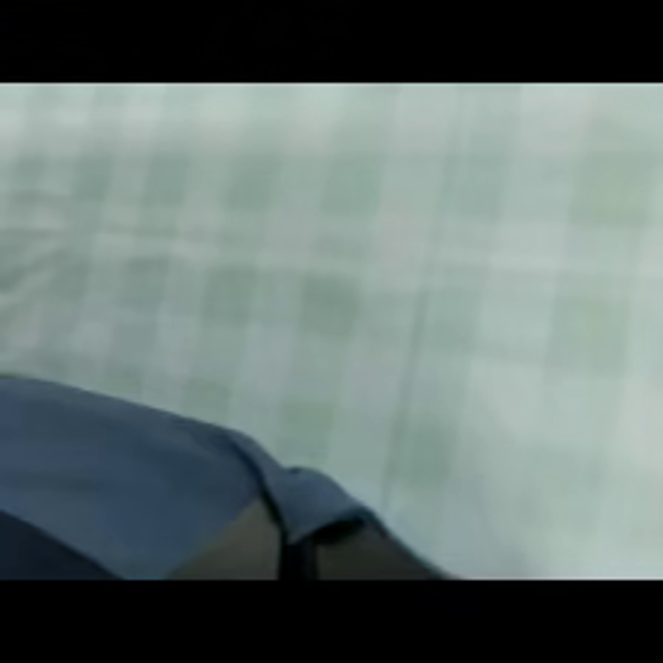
The camera's distance to the surface at column 552, row 173 is greater than its distance to the surface at column 371, row 549 by 238 mm.
The camera's distance to the surface at column 179, row 258 is greater than its distance to the surface at column 386, row 424 by 80 mm.
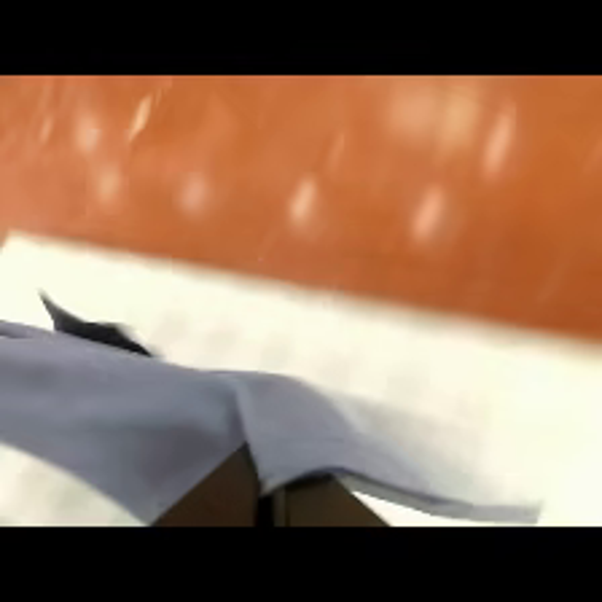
The camera's distance to the surface at column 270, row 192 is greater than its distance to the surface at column 232, row 503 by 549 mm.
The camera's distance to the surface at column 60, row 294 is greater than its distance to the surface at column 186, row 334 by 112 mm.
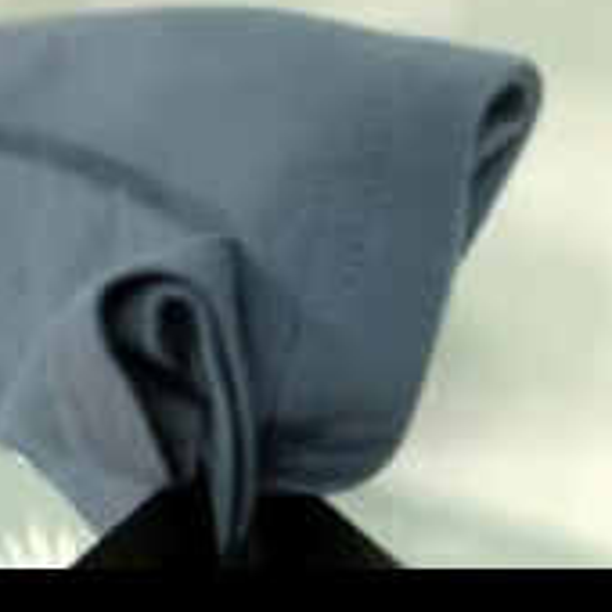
The camera's distance to the surface at column 577, row 459 is greater than its distance to the surface at column 588, row 70 by 34 mm.
The camera's distance to the surface at column 372, row 523 is greater than its distance to the surface at column 567, row 5 by 74 mm.
